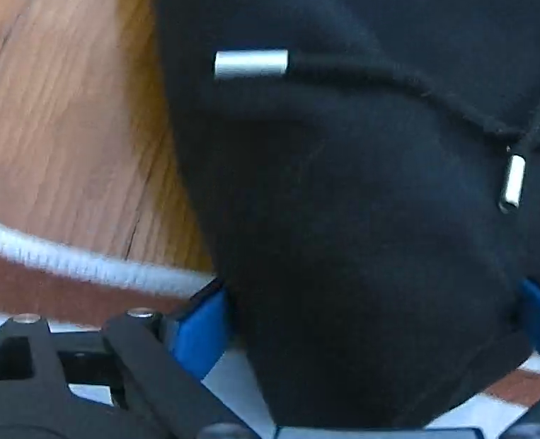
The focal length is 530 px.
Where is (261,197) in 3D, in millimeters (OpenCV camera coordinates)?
(-3, -6, 156)

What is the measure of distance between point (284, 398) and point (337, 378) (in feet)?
0.062

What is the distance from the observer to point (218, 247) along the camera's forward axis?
166 mm

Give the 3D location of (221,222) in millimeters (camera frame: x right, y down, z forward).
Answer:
(-15, 1, 165)

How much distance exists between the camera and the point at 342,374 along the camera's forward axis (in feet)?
0.497

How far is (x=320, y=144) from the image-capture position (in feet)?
0.493

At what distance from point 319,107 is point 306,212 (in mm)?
30

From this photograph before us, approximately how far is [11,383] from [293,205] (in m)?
0.095

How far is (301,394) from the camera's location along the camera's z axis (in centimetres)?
15.6

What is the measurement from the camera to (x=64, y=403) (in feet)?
0.241

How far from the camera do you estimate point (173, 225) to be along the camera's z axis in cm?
18.4

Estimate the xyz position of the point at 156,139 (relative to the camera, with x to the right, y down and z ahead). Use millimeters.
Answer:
(-42, -28, 188)

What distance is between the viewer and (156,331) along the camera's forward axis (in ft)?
0.358

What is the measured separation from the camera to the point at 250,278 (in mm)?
160

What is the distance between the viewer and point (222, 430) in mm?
71
